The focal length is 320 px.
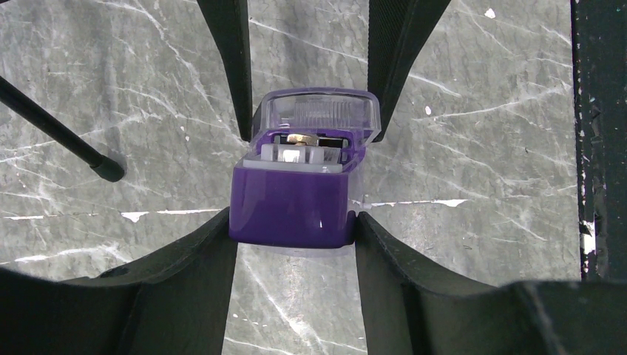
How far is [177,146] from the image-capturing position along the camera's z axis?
0.303m

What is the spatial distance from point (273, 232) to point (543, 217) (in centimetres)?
29.6

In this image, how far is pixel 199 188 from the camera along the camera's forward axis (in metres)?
0.302

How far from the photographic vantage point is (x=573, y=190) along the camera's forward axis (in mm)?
291

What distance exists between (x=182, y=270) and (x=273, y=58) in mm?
260

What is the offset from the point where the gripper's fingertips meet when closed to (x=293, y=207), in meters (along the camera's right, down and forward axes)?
(0.000, -0.009, -0.049)

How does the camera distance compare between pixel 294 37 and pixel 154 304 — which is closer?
pixel 154 304

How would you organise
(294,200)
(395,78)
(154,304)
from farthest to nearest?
(395,78), (294,200), (154,304)

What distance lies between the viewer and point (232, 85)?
117 millimetres

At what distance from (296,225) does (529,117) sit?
0.290 metres

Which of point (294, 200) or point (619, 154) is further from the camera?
point (619, 154)

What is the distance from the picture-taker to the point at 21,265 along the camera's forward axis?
0.308 metres

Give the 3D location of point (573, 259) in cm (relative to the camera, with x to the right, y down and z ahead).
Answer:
(24.0, 7.3, 29.1)

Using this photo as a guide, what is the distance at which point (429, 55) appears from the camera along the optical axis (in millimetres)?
295

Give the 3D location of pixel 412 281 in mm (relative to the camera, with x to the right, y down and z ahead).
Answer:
(22, 23, 72)

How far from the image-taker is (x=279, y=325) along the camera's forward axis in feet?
0.983

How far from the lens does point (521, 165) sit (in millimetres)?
292

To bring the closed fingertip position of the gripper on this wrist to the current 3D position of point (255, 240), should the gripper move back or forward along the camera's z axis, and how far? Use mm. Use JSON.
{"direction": "back", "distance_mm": 48}

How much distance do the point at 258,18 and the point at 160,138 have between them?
0.148m

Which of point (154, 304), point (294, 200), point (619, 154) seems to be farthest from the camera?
point (619, 154)

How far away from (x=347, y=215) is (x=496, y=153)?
249mm

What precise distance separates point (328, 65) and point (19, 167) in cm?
31.6

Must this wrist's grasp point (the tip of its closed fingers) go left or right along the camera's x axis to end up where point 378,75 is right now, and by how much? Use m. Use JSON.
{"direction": "right", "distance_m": 0.033}

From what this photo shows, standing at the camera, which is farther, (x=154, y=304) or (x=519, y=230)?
(x=519, y=230)

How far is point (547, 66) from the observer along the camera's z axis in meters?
0.291

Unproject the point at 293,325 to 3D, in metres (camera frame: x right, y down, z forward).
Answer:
(-0.018, 0.137, 0.299)

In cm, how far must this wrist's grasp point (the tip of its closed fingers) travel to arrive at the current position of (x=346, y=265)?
16.5
